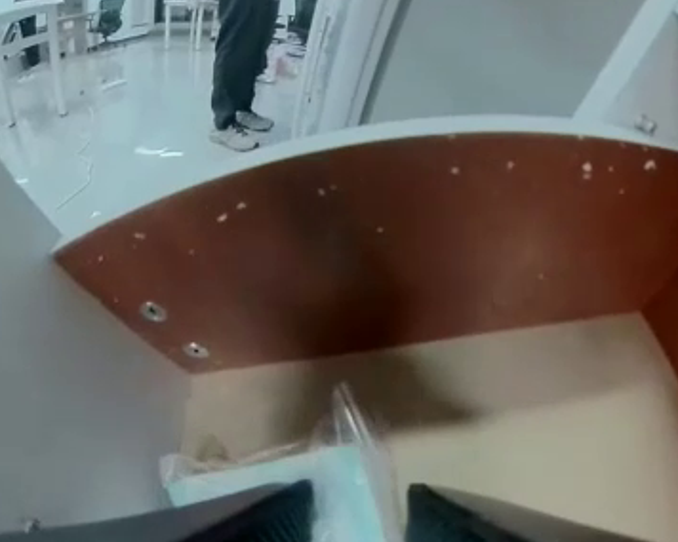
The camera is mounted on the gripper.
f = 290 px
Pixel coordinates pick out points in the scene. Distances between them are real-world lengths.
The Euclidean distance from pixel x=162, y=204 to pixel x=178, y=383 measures 4.2 inches.
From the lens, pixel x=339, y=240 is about 3.8 inches away.
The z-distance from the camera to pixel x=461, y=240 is 3.7 inches.
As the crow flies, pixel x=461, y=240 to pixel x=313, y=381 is 3.7 inches.
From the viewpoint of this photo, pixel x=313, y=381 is 5.3 inches away.
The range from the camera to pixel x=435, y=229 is 3.6 inches.
